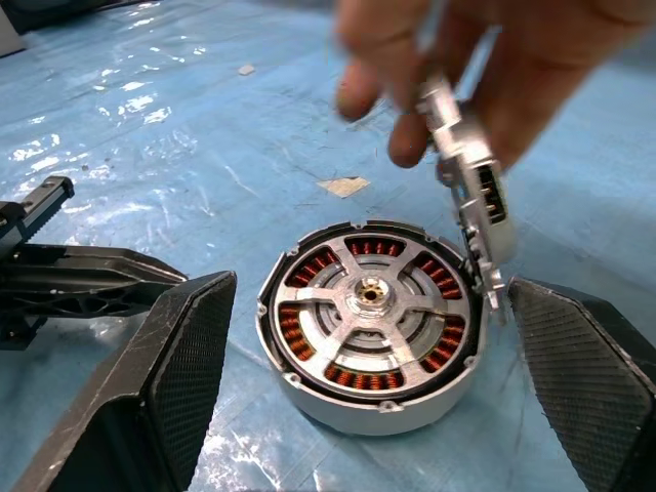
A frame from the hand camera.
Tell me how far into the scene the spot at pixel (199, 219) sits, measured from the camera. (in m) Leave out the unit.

0.266

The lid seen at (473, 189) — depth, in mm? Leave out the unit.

109

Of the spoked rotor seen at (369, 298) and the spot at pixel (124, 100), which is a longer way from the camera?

spot at pixel (124, 100)

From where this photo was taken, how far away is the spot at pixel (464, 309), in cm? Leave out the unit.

16.1

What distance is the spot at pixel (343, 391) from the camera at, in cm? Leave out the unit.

14.4

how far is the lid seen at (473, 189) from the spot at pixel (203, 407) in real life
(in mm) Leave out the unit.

85

